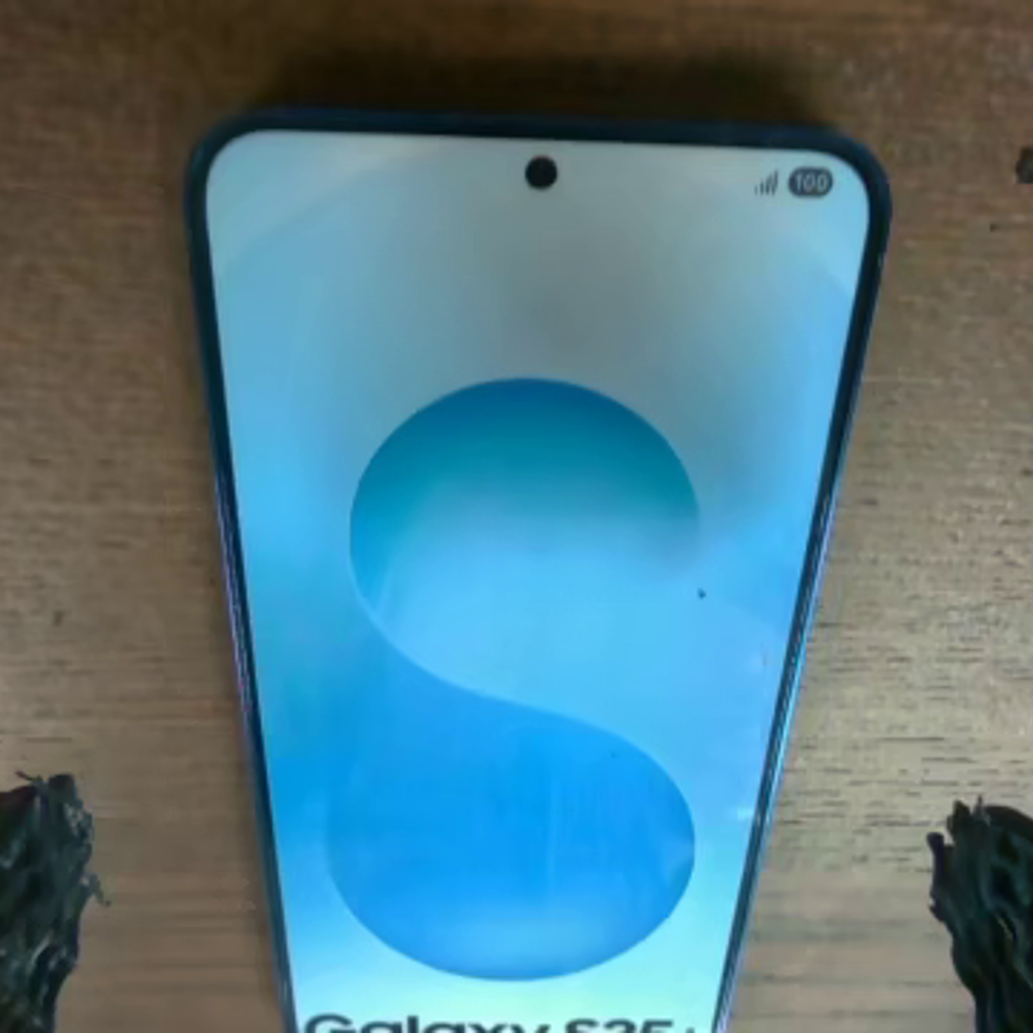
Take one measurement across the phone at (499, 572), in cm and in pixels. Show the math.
Real size ≈ 7.5 cm
Edge pixels: (228, 572), (819, 572)
Size in the image = 819 − 228 = 591 px
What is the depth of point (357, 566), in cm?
11.6
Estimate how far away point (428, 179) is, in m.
0.10
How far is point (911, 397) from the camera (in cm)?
11.9
